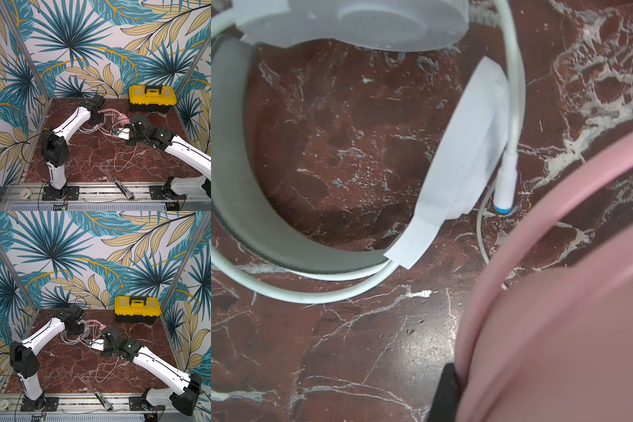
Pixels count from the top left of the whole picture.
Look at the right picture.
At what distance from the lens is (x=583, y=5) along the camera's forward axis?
0.711 ft

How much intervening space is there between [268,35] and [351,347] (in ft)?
0.728

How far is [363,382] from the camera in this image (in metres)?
0.260

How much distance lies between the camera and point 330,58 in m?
0.231

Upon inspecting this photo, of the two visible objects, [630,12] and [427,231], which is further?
[630,12]

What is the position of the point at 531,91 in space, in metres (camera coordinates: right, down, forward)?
(0.091, -0.092, 0.226)

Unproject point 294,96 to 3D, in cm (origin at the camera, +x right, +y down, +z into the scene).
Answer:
(-9.4, -8.1, 23.6)

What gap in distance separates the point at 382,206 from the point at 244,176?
96 mm

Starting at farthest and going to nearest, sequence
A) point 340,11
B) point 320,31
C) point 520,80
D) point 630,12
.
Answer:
point 630,12 → point 320,31 → point 340,11 → point 520,80

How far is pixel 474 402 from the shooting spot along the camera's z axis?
0.215 feet

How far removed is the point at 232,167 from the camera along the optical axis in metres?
0.217

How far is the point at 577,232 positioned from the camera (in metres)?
0.237

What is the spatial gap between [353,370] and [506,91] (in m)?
0.241

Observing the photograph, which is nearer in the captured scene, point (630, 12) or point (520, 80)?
point (520, 80)

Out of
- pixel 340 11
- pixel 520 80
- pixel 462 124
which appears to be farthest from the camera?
pixel 340 11

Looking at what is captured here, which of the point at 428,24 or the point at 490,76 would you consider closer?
the point at 490,76

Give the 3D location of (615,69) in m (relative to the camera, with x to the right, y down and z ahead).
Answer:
(0.164, -0.112, 0.221)

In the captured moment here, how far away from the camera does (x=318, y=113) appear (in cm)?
23.6

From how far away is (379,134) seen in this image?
0.236m

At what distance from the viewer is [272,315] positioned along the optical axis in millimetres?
256

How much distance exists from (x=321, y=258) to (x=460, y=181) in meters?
0.122

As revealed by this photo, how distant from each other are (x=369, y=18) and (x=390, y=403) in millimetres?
277

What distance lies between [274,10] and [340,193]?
11.5 centimetres
